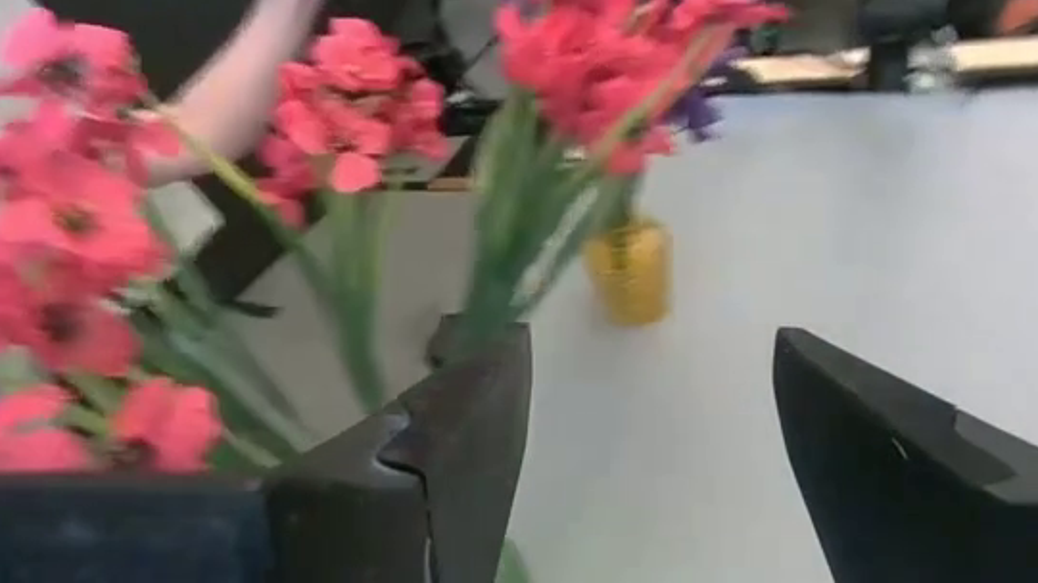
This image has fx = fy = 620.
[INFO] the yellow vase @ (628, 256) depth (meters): 0.517
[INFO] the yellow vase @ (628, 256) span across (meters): 0.070
